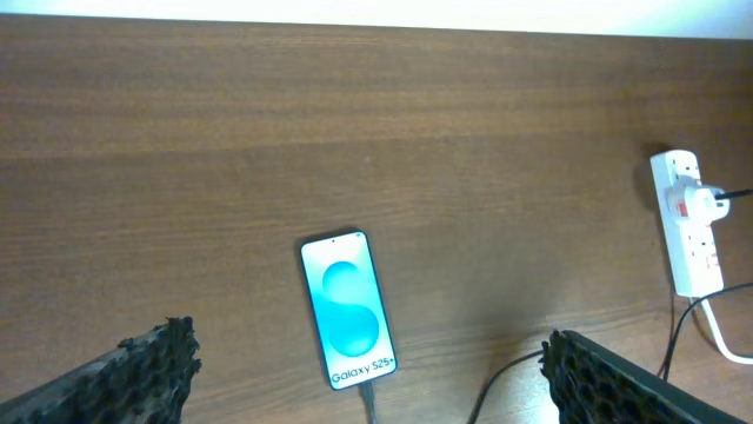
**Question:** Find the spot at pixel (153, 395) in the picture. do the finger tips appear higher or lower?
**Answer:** higher

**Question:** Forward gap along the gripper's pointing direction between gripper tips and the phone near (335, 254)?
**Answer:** 28.1 cm

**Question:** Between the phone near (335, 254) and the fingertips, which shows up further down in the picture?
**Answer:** the fingertips

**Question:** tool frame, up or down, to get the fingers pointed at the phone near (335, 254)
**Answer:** down

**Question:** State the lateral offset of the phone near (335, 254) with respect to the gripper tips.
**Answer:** 4.5 cm to the left

